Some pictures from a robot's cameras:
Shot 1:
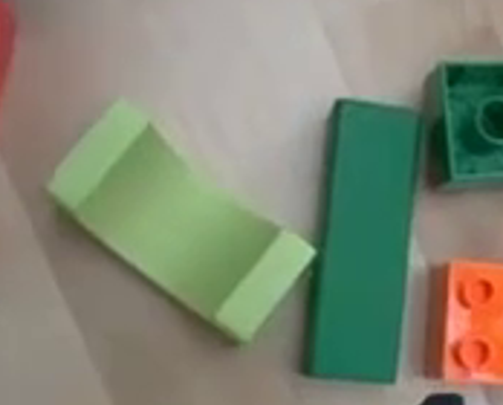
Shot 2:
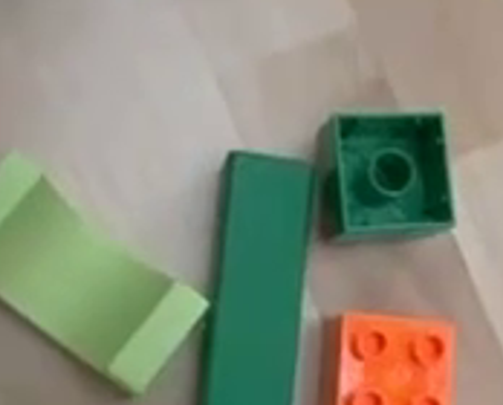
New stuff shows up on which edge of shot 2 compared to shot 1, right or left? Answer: right
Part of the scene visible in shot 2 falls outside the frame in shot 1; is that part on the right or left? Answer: right
